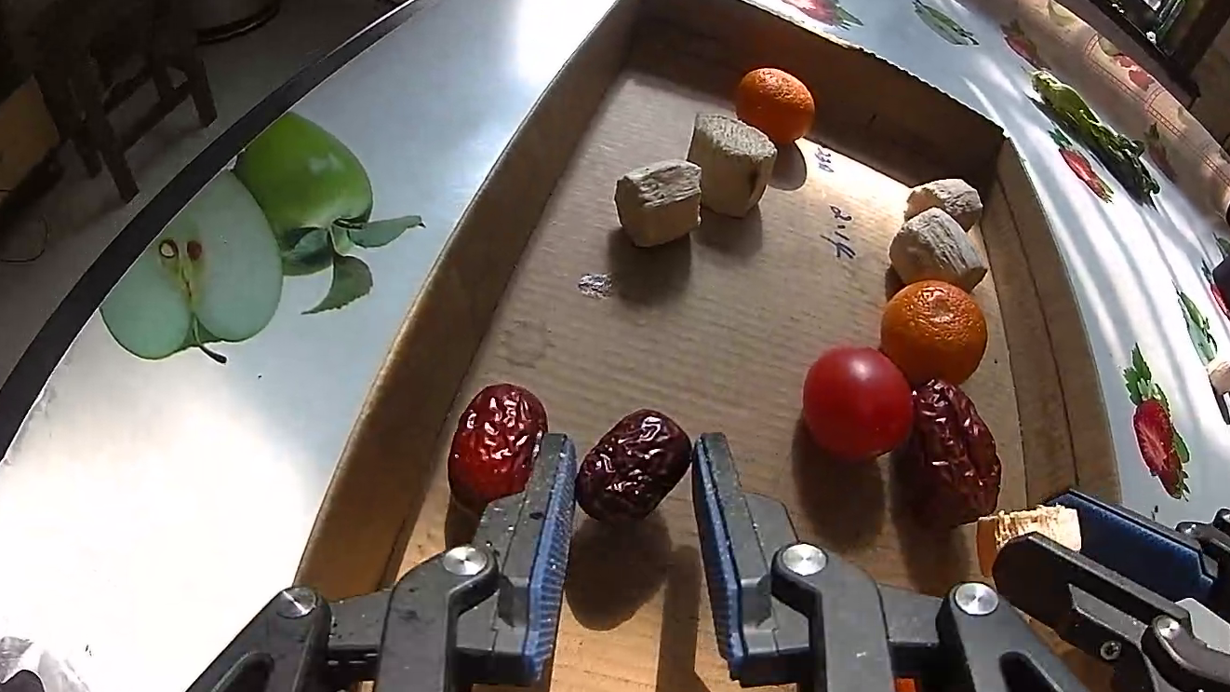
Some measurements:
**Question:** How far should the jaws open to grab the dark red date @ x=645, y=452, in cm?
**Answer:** Something like 1.9 cm.

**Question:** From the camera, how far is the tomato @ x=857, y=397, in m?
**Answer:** 0.137 m.

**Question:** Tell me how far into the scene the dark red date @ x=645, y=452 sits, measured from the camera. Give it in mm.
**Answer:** Somewhere near 119 mm.

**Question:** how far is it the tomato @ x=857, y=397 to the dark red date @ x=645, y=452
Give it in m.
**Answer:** I'd say 0.058 m.

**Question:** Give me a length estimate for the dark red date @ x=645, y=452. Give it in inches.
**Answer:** Roughly 1.1 in.

